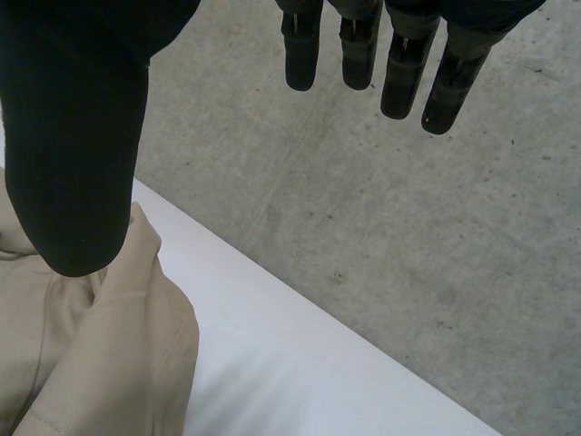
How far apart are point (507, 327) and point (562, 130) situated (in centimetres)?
34.5

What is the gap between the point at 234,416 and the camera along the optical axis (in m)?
0.38

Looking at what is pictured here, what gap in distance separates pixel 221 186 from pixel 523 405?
0.70m

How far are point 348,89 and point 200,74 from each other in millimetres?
340

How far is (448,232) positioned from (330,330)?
0.28m

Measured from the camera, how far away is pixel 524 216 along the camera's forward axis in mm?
606

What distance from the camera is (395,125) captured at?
2.202 feet

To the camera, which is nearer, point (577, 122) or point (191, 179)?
point (577, 122)

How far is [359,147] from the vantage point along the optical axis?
0.69 metres

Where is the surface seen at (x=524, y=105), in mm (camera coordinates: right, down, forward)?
(403, -186, 602)

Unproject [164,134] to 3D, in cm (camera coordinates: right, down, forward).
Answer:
(-28.8, -18.8, 83.9)

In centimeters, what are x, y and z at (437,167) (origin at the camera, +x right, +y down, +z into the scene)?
(27.3, -8.6, 64.9)

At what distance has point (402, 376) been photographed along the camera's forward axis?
62.6 centimetres

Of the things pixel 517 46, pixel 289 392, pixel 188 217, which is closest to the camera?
pixel 289 392

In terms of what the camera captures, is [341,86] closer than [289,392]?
No

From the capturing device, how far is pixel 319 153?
72.0 cm

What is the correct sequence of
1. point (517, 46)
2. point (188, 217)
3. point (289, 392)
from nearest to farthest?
point (289, 392) < point (517, 46) < point (188, 217)

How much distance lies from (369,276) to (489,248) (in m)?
0.22

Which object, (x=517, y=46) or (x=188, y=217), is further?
(x=188, y=217)

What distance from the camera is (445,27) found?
64.1cm

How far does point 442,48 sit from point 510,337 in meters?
0.53

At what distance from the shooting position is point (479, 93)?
0.62 meters

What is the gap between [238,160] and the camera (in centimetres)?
77.8
